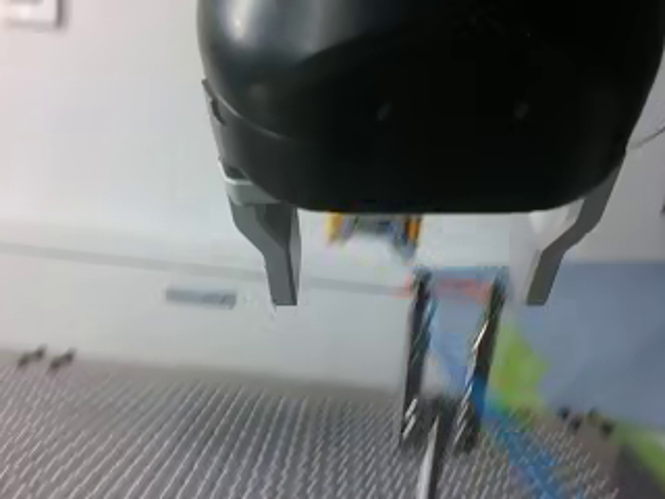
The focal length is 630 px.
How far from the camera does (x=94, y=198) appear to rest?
4.317 ft

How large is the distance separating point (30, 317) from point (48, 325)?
0.111ft

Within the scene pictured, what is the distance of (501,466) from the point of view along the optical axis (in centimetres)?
48.4

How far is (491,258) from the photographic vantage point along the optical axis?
1203mm

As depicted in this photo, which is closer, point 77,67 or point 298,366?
point 298,366

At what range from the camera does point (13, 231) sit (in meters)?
1.199

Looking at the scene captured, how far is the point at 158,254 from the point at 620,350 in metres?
0.767

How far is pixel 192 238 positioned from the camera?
131.9 centimetres

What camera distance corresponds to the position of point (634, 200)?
1220 mm

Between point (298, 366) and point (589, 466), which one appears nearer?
point (589, 466)

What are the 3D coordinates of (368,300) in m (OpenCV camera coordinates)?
(0.063, 0.088, 1.091)

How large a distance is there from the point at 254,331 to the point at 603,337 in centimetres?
56.1

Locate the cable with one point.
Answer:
(522, 462)

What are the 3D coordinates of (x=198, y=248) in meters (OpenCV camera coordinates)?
(-0.260, -0.002, 1.238)

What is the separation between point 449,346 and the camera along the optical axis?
853 mm

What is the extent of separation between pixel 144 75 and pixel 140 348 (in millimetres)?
552

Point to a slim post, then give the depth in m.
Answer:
[416, 356], 0.227 m

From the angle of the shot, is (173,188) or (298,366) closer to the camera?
(298,366)

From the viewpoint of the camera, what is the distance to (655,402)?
28.63 inches
